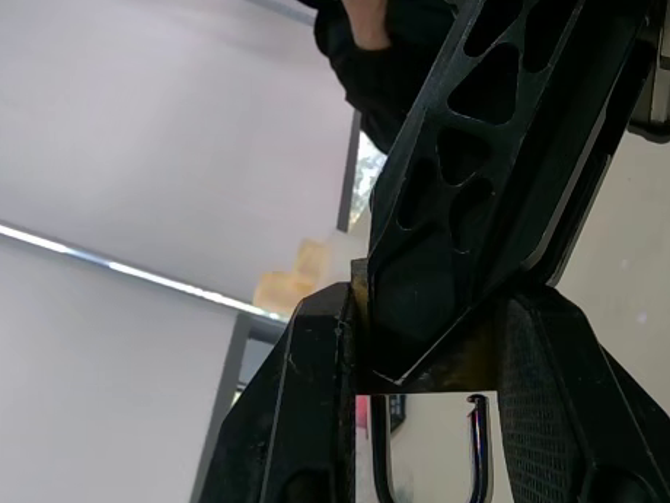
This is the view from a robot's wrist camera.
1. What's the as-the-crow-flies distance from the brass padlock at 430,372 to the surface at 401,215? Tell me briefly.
Best guess: 2.5 cm.
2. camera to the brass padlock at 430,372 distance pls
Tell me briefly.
Around 8.9 cm.
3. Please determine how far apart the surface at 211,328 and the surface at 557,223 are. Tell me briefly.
Straight line: 81.7 cm.
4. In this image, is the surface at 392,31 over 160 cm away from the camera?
nope
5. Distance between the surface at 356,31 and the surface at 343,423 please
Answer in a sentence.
It's about 88.5 cm.
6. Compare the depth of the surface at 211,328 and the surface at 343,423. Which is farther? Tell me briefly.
The surface at 211,328, I'd say.
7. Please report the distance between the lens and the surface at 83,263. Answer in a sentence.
It's roughly 87.7 cm from the lens.
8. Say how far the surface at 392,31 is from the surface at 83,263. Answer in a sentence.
It comes to 58.6 cm.
